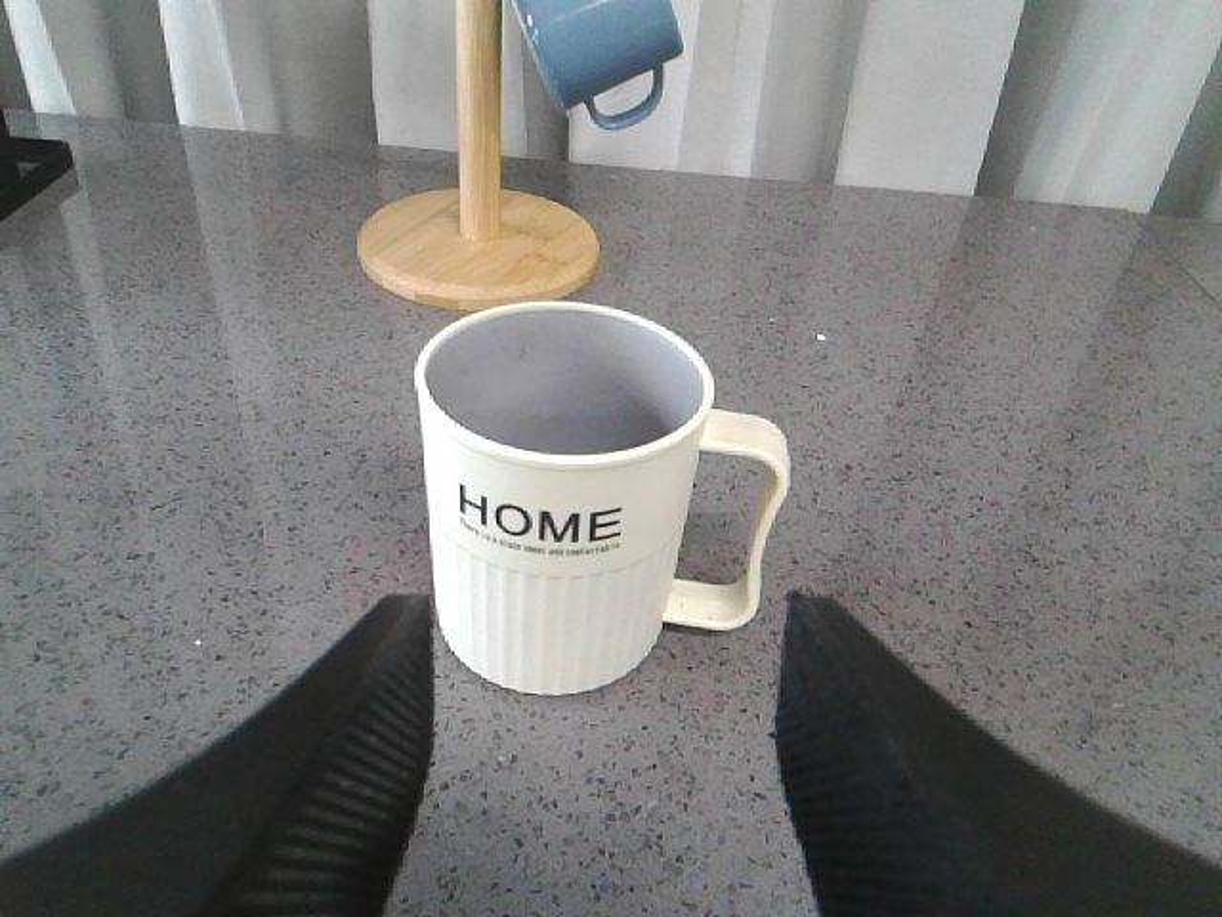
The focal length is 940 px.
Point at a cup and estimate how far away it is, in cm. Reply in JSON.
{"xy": [569, 419], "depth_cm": 32.0}
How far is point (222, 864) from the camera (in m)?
0.060
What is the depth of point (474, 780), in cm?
27.0
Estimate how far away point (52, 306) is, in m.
0.451
